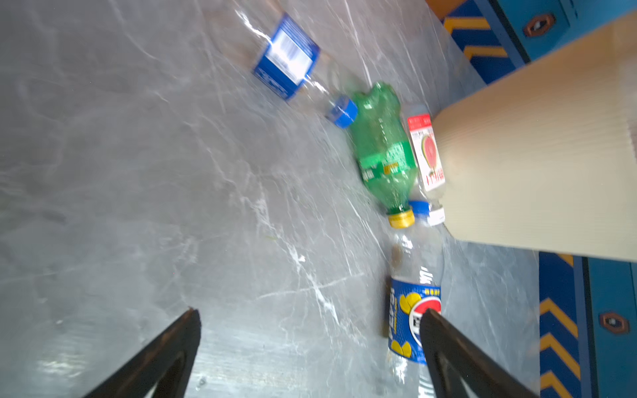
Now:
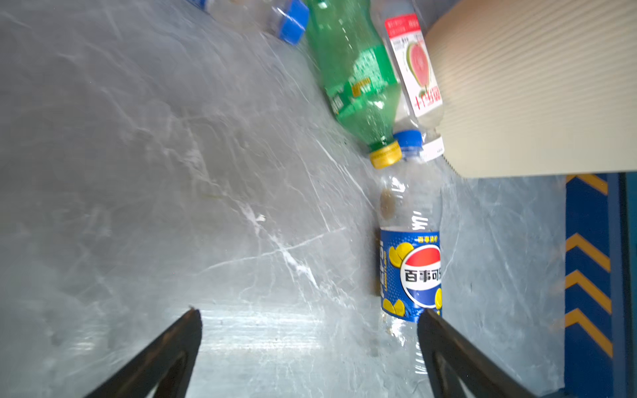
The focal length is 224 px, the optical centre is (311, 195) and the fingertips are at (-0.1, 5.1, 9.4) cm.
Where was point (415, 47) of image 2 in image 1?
[427, 139]
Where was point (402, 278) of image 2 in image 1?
[410, 323]
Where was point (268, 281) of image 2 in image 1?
[302, 314]
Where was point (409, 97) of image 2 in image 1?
[422, 175]
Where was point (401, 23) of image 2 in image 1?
[419, 120]
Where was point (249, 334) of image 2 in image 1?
[283, 360]
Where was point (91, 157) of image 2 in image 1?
[192, 199]
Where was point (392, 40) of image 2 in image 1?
[412, 132]
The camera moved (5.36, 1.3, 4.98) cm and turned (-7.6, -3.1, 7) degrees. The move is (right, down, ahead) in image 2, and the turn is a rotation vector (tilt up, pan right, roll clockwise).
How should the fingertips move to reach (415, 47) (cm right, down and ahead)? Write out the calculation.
In image 1: (427, 139)
Lens distortion: small, but non-square pixels can throw off triangulation
Depth by eye: about 23.0 cm
Right of the camera: about 10.8 cm
Down from the camera: about -14.2 cm
From the fingertips = (right, down, depth) - fingertips = (10.8, -14.2, 23.0) - (-0.1, 5.1, 9.4) = (10.9, -19.3, 13.6) cm
Would the fingertips close on that exact spot? no
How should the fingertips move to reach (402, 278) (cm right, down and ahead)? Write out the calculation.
In image 1: (410, 323)
Lens distortion: small
Corrected for the turn = (410, 323) rotated by (7.6, 3.1, -7) degrees = (431, 276)
Shift in x = 431 - 402 = 29 px
Pixels from centre = 431 - 311 = 120 px
Depth = (focal length * move right - pixels from centre * move ahead) / shift = (224 * 5.36 - 120 * 4.98) / 29 = (1200.64 - 597.6) / 29 = 603.04 / 29 = 20.8 cm
Right of the camera: about 8.5 cm
Down from the camera: about 7.2 cm
From the fingertips = (right, down, depth) - fingertips = (8.5, 7.2, 20.8) - (-0.1, 5.1, 9.4) = (8.6, 2.1, 11.4) cm
Would the fingertips close on that exact spot? no
